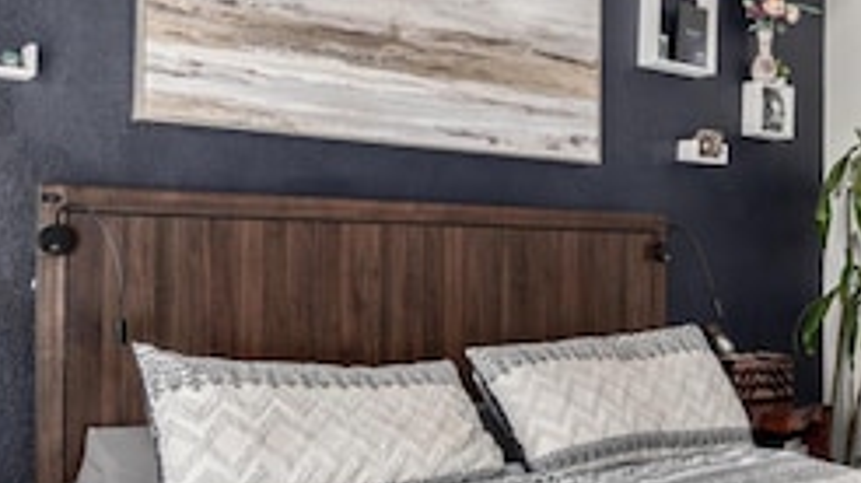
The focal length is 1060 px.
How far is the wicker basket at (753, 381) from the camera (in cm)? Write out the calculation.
Endpoints: (723, 367), (795, 367)
Actual span ≈ 25.8 cm
Apparent span = 795 - 723 = 72 px
Depth = focal length * actual span / apparent span = 1060 * 25.8 / 72 = 379.8 cm
